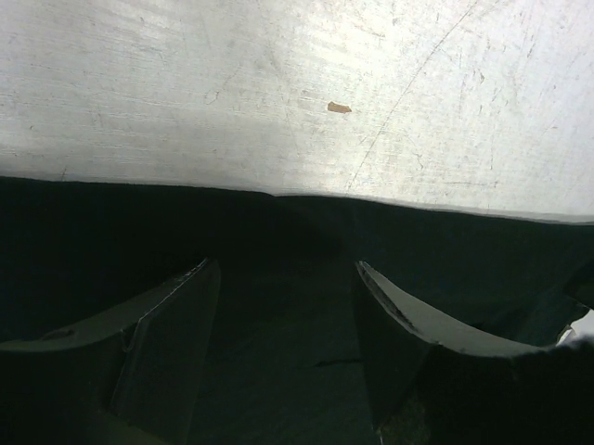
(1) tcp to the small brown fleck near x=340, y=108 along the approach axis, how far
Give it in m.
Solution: 0.052 meters.
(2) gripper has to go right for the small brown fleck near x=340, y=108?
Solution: Yep.
